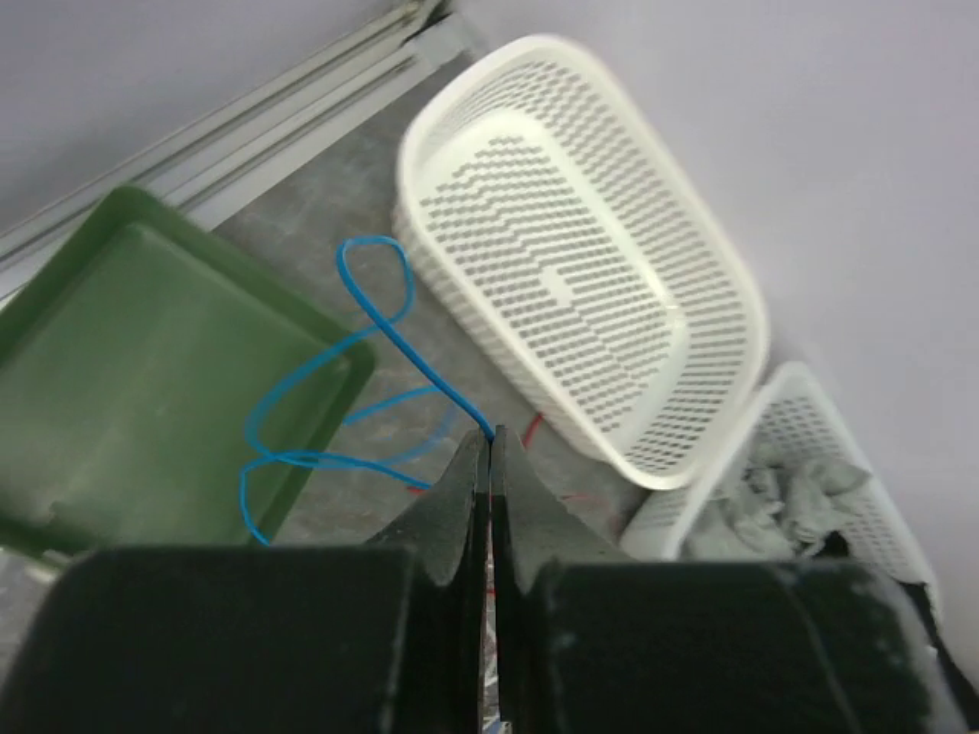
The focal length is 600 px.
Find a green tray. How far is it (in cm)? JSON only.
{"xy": [147, 337], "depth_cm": 37.9}
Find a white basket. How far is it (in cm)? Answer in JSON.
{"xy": [548, 217], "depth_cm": 55.1}
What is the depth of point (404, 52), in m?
0.518
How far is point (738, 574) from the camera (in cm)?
3.3
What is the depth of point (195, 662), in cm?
3.0
